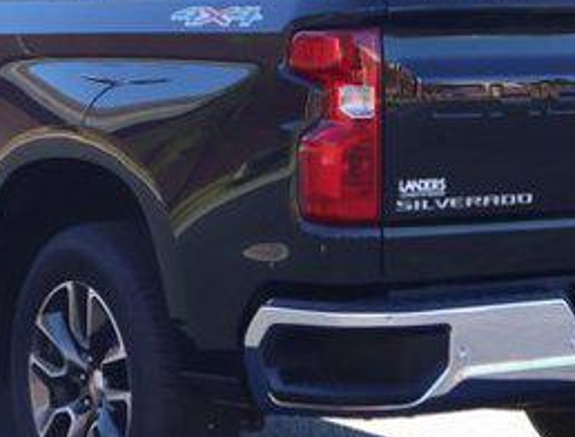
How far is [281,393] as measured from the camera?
470 centimetres

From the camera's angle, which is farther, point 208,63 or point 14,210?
point 14,210

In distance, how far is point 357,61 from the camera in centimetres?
457

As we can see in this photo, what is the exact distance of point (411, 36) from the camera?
15.1 feet

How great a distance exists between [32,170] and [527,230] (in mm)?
1555

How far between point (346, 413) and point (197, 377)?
52 cm

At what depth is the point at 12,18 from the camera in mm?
5681

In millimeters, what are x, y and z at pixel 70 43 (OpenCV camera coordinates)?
(-585, -471, 5400)

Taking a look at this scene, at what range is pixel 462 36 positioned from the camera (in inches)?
184

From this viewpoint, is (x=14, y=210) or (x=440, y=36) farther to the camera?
(x=14, y=210)

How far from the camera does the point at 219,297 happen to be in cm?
488

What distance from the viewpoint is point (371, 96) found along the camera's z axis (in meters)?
4.58

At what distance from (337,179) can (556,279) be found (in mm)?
637

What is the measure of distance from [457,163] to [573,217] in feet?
1.27

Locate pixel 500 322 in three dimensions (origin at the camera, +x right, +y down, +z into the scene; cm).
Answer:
(49, 24, 466)

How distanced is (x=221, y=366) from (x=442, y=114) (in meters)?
0.83

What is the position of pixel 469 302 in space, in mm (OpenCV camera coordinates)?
(418, 192, 4643)

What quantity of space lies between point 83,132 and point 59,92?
171 mm

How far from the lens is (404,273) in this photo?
4.65m

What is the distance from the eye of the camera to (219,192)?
4857 millimetres
